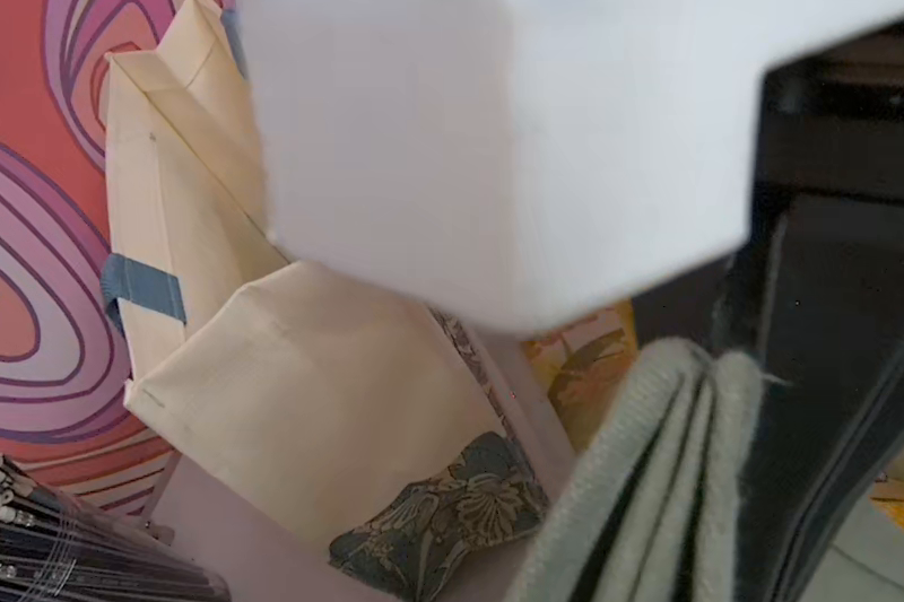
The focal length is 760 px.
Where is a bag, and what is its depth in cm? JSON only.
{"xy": [332, 398], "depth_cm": 34.6}
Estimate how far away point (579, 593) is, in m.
0.095
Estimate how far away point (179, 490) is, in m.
0.631
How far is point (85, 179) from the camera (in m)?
0.614
